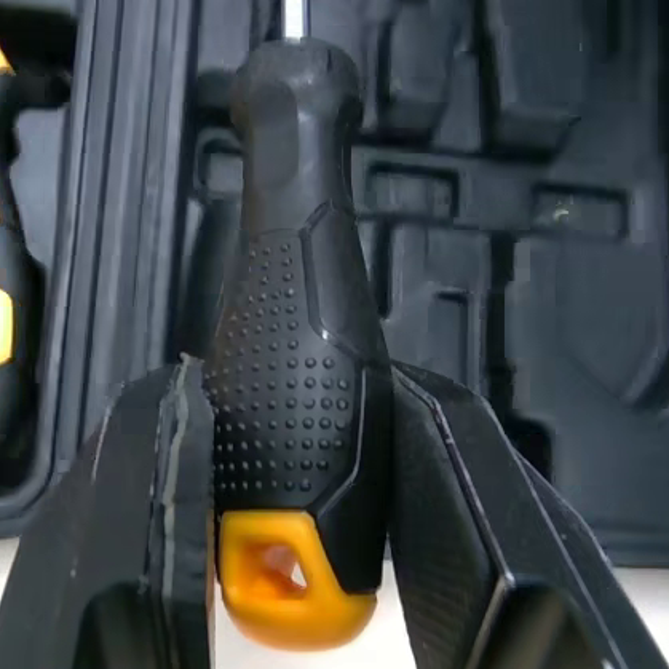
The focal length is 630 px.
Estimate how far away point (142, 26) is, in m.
0.137
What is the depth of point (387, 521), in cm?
8.0
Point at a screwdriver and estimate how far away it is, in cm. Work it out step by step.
Position in the image: (297, 321)
Endpoints: (210, 349), (382, 335)
Size in the image = sqrt((382 - 210)^2 + (349 - 335)^2) = 173 px
Real size ≈ 2.3 cm
Distance from the camera = focal length * real size / size in the image = 630 * 2.3 / 173 = 8.4 cm
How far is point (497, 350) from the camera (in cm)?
14.9
